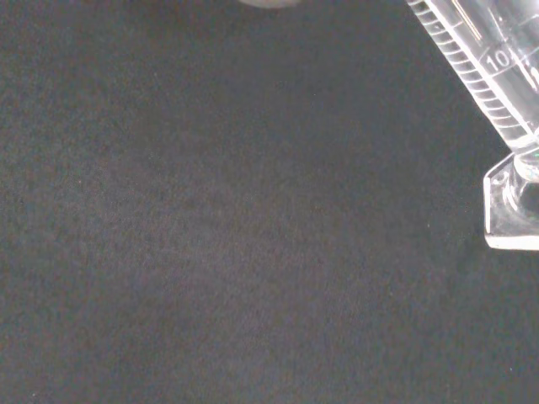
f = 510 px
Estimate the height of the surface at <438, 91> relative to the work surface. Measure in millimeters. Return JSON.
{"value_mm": 0}
